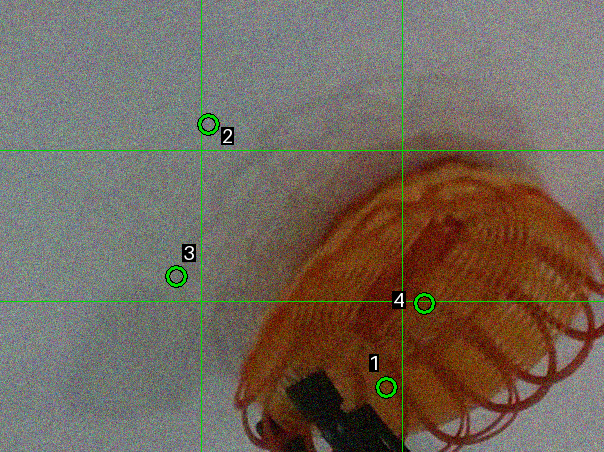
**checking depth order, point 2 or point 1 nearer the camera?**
point 2

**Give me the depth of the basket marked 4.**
17.3 inches

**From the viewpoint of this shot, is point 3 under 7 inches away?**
no

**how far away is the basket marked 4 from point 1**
2.1 inches

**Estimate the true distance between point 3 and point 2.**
3.3 inches

